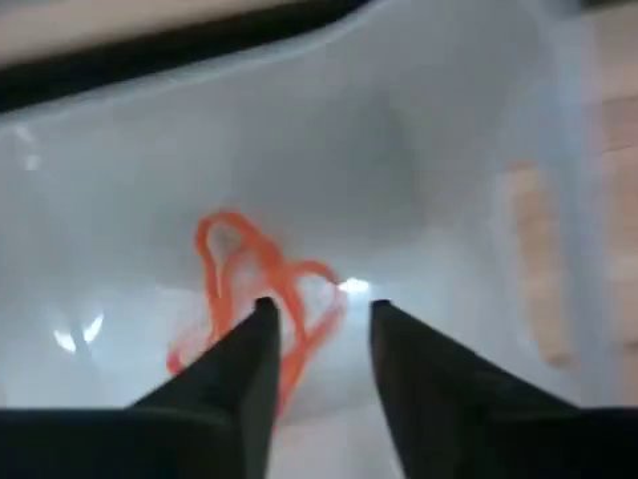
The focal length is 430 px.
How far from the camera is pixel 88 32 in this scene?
138 millimetres

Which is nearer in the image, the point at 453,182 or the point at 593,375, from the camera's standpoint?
the point at 453,182

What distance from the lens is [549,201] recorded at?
174 mm

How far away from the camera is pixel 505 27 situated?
0.526ft

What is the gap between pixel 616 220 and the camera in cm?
17.8

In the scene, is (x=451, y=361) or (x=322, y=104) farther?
(x=322, y=104)

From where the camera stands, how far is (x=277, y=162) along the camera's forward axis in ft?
0.521

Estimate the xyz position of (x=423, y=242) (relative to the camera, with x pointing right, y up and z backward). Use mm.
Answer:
(40, -1, -170)

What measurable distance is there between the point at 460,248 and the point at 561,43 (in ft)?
0.271

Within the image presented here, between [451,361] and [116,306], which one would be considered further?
[116,306]

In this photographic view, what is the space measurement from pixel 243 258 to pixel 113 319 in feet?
0.184

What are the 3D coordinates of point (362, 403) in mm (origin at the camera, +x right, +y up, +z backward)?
(18, -68, -180)

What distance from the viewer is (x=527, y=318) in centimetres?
18.2

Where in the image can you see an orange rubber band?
(253, 282)

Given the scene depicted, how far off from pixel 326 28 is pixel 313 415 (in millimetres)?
149

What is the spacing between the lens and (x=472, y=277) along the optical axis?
17.6cm

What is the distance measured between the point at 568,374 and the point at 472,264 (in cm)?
6.6

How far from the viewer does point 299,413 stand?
17.8cm
